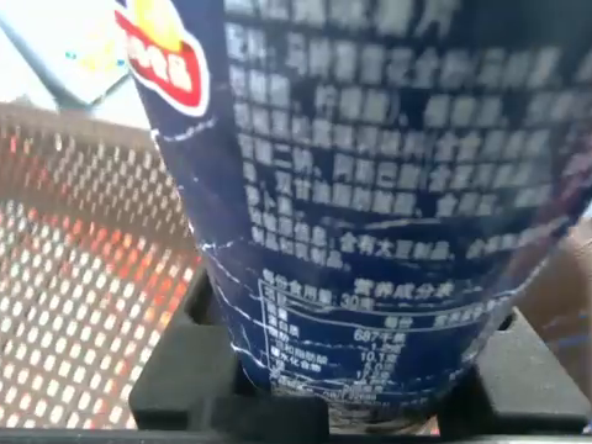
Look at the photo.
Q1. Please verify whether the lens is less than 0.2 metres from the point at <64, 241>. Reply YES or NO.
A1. NO

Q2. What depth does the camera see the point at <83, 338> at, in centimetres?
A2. 25.5 centimetres

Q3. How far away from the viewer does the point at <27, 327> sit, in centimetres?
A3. 26.3 centimetres

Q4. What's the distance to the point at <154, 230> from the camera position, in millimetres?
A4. 280 millimetres

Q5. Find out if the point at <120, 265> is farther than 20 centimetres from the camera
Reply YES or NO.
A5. YES

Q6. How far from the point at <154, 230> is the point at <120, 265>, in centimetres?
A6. 3.4 centimetres

